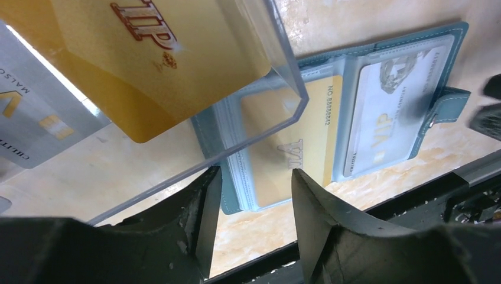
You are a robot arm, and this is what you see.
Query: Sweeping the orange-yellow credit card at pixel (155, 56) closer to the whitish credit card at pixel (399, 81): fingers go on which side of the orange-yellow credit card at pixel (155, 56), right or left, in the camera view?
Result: left
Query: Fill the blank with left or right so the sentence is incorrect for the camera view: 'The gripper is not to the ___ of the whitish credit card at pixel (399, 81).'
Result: left
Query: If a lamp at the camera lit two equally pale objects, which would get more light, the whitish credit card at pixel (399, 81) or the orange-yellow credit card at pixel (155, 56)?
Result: the orange-yellow credit card
